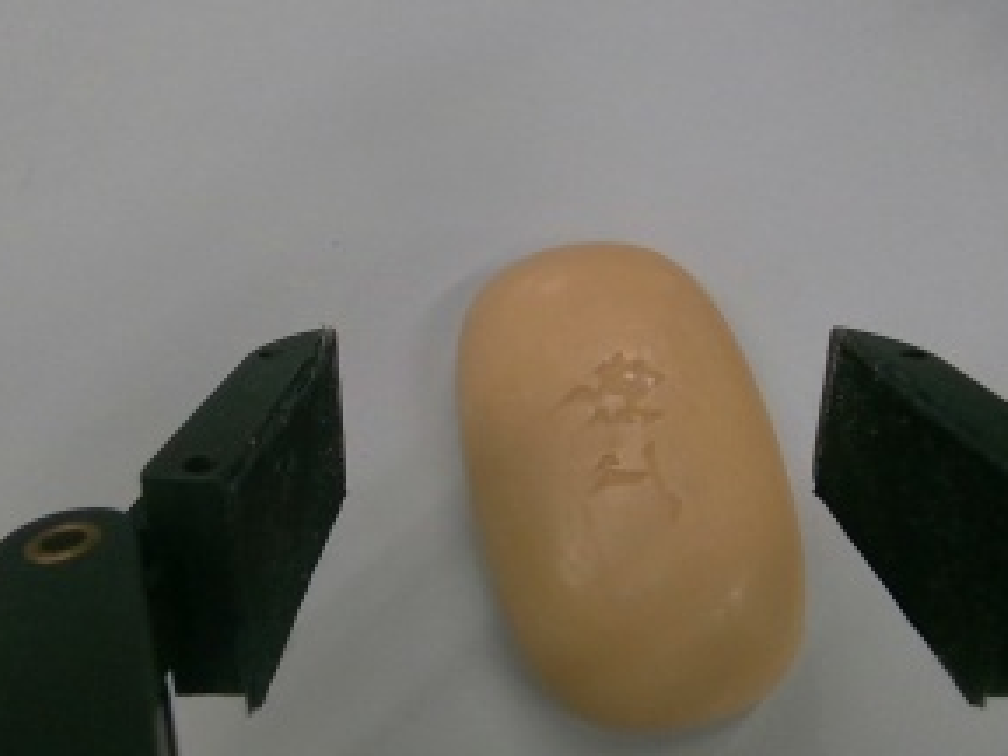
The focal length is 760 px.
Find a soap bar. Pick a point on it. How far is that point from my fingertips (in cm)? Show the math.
Where the fingertips would meet: at (565, 386), depth ≈ 11.4 cm
Soap bar: at (631, 484), depth ≈ 13.3 cm
Ahead = object depth - fingertip depth = 13.3 - 11.4 = 1.9 cm
Right of the fingertips ≈ 1.3 cm
Down from the fingertips ≈ 1.8 cm
Distance = √(ahead² + right² + down²) = √(1.9² + 1.3² + 1.8²) = 2.9 cm
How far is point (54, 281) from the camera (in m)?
0.175
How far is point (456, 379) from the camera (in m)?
0.154
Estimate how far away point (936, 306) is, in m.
0.173
